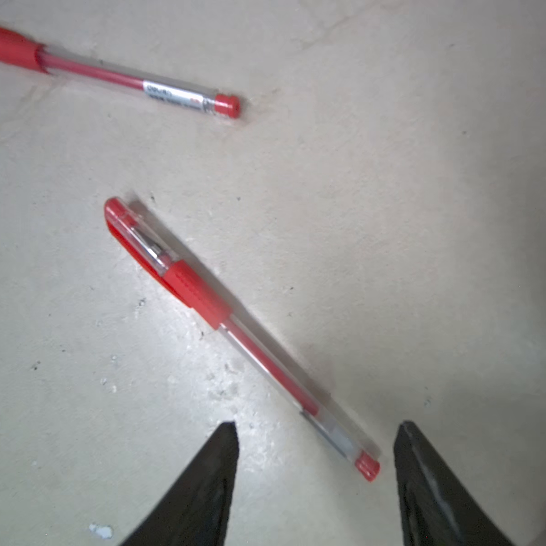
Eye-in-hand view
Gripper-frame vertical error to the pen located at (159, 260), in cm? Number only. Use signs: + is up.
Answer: 3.4
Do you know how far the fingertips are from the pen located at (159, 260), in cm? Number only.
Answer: 8.7
